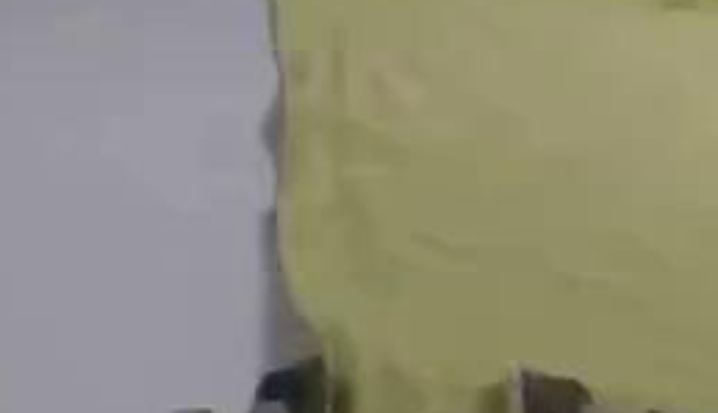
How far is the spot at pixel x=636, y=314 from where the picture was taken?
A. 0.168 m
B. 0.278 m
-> B
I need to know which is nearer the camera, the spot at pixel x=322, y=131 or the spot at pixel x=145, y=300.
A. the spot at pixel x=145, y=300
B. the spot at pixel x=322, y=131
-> A
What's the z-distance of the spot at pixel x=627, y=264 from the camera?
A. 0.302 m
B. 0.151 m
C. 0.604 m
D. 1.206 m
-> A
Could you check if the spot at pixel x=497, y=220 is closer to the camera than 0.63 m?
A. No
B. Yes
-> B
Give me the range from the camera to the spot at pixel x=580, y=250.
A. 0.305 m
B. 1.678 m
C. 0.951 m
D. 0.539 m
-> A
